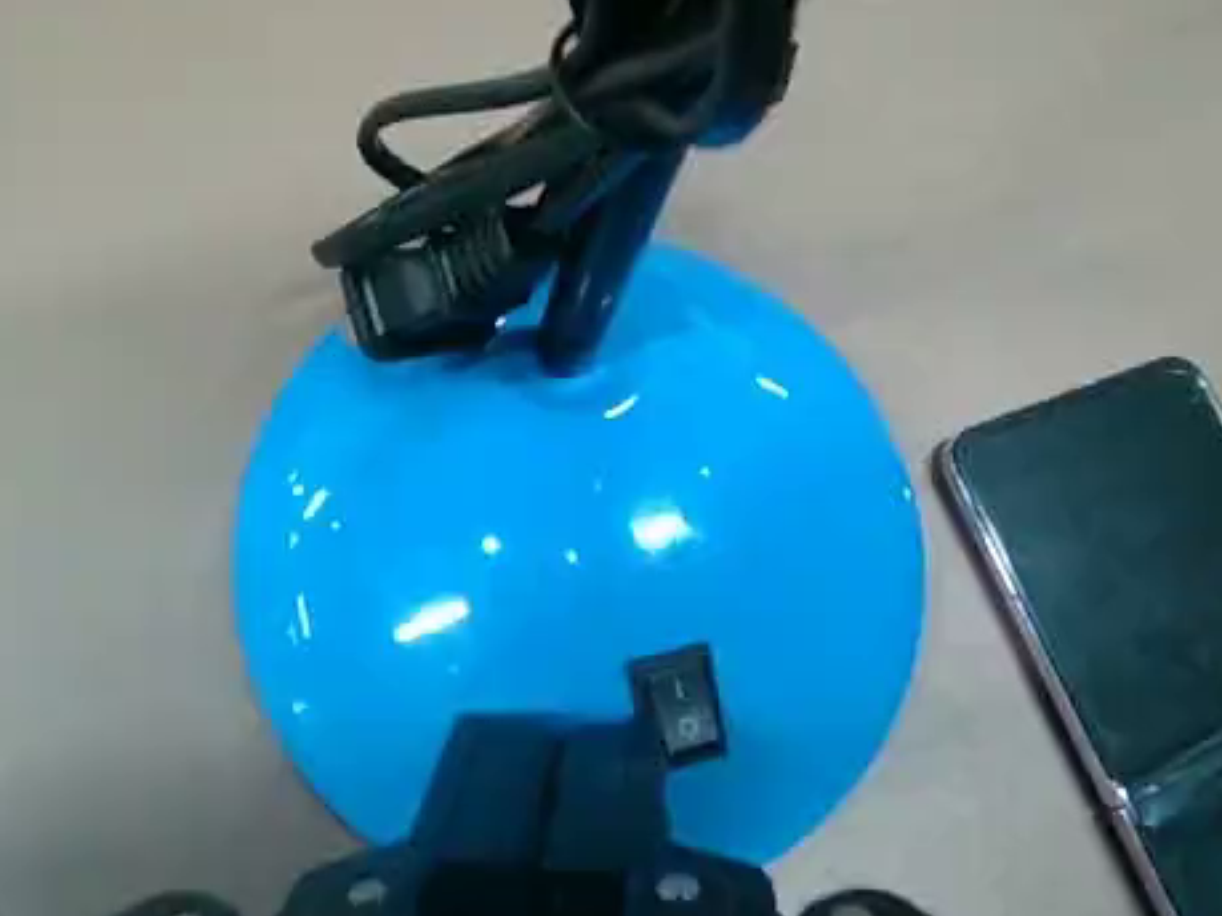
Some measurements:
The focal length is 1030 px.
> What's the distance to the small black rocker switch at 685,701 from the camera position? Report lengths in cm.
17.3 centimeters
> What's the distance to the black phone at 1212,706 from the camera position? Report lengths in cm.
21.8 centimeters
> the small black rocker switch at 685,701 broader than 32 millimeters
No
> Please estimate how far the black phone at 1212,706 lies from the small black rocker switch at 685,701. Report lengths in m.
0.125 meters
